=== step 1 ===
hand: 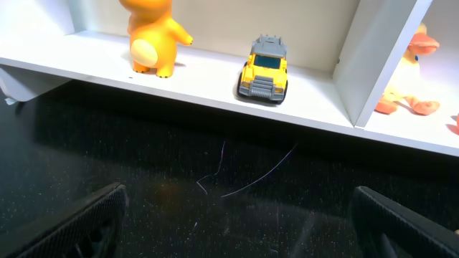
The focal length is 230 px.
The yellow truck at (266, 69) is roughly 5.4 cm across.
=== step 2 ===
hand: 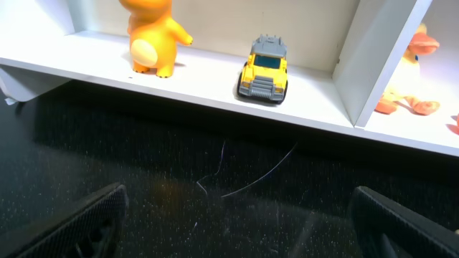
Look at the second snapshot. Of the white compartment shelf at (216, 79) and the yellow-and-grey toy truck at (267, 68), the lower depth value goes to the yellow-and-grey toy truck.
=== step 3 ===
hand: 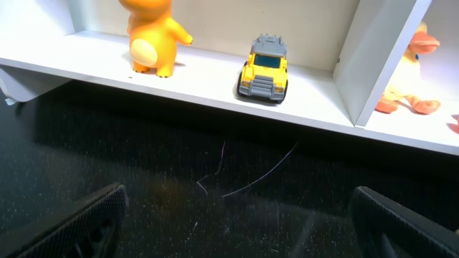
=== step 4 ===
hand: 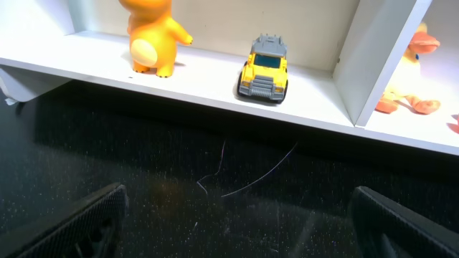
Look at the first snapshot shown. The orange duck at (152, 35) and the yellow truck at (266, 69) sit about 15.6 cm from each other.
